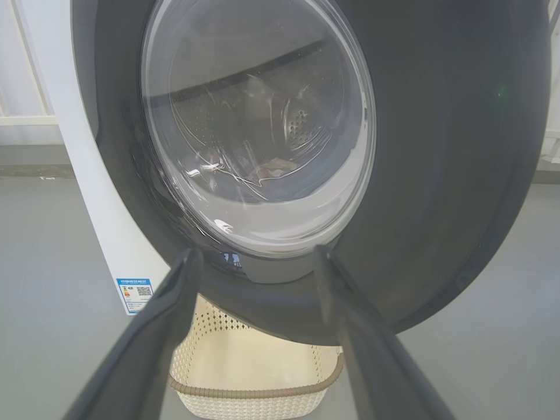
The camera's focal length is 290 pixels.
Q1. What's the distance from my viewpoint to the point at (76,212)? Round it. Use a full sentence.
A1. The camera sees the point at (76,212) at a depth of 88 cm.

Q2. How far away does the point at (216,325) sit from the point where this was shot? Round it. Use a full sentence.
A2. The z-distance from the camera to the point at (216,325) is 58 cm.

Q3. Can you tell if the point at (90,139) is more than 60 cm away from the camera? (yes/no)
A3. No.

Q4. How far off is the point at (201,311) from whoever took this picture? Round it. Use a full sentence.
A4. From the lens, the point at (201,311) is about 56 cm away.

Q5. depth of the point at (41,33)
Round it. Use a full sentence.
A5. In this image, the depth of the point at (41,33) is roughly 32 cm.

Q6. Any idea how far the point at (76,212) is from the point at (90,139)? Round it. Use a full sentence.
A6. Measured in 3D, the distance from the point at (76,212) to the point at (90,139) is 62 cm.

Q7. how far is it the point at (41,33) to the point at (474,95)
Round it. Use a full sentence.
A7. The direct distance between the point at (41,33) and the point at (474,95) works out to 46 cm.

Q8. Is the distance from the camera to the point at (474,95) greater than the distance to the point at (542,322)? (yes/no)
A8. No.

